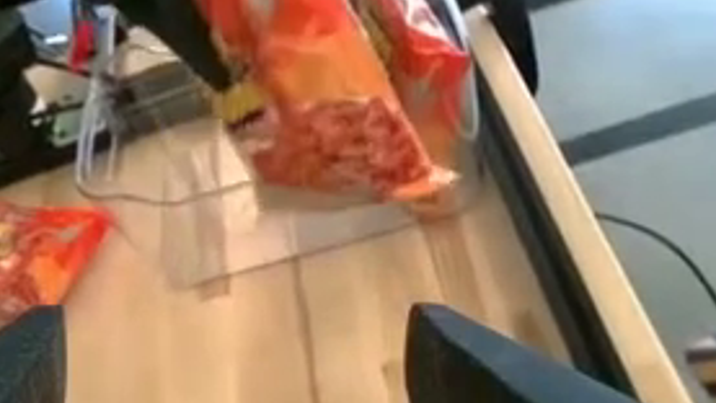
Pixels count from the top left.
depth of point x=197, y=133
Approx. 701 mm.

Not the pixel distance, the real one: how far is point x=298, y=251 from point x=650, y=342?
Approx. 219 mm.

Compare the depth of point x=650, y=342 and point x=655, y=184. Which is farther?
Point x=655, y=184.

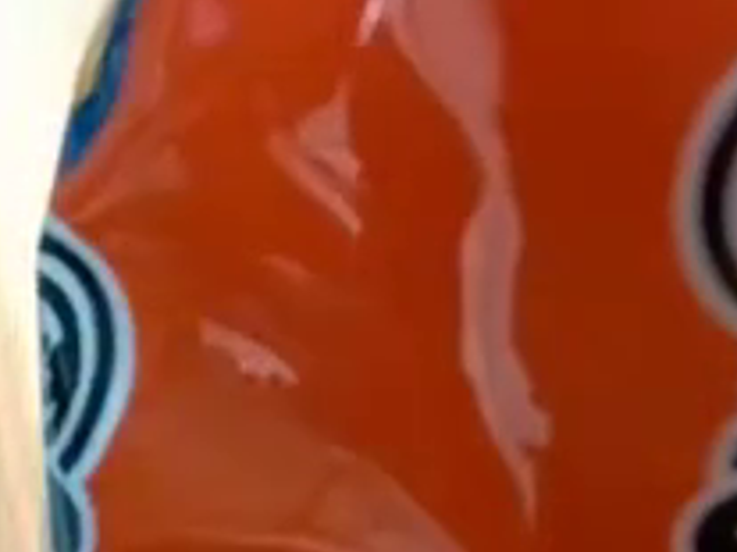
depth of point x=703, y=254
Approx. 51 mm.

Not the pixel distance, the real one: how far is point x=201, y=201 from point x=735, y=361?
Approx. 25 mm.

Compare the depth of point x=16, y=429 and point x=518, y=532. Which is farther?
Point x=16, y=429.

